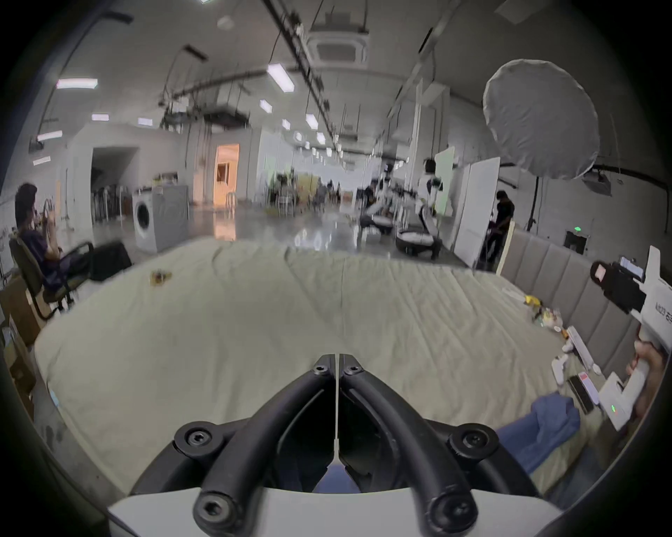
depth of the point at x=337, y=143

6.48 m

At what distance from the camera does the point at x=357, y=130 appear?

6.27 m

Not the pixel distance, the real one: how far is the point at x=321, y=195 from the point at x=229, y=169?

3.45 m

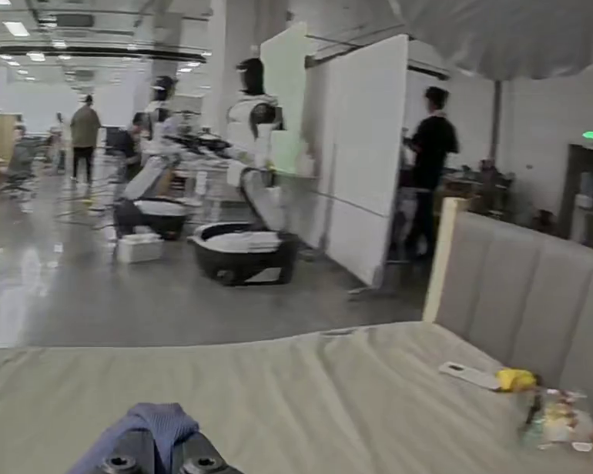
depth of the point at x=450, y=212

1.31 m

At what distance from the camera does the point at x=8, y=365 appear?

0.74 m

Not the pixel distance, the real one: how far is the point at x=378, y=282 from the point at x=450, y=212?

1.74 m

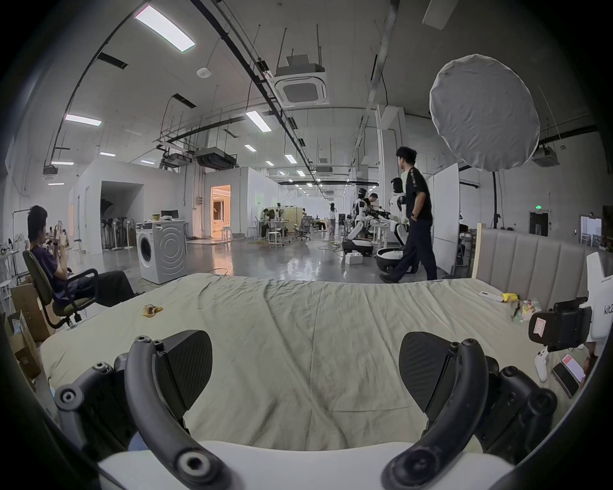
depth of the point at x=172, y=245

2.06 m

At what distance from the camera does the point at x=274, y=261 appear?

3.76 m

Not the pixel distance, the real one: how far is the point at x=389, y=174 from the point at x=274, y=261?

4.64 m

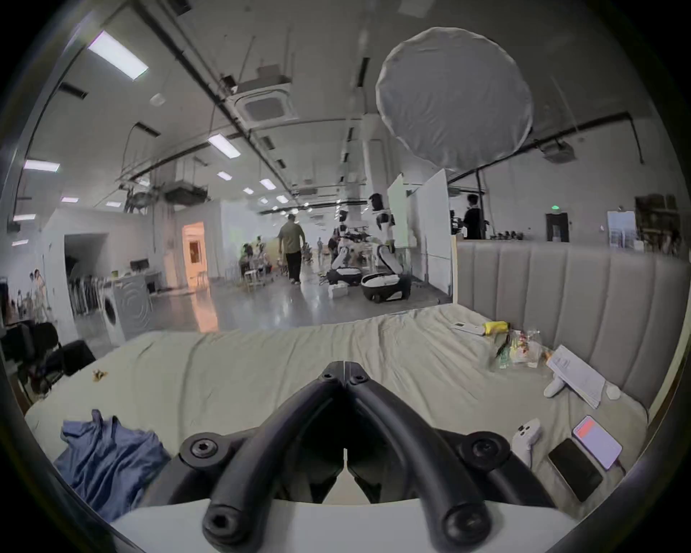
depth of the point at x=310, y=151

6.43 m

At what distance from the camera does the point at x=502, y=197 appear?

4.93 m

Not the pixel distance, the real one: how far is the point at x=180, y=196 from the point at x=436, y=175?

7.32 m

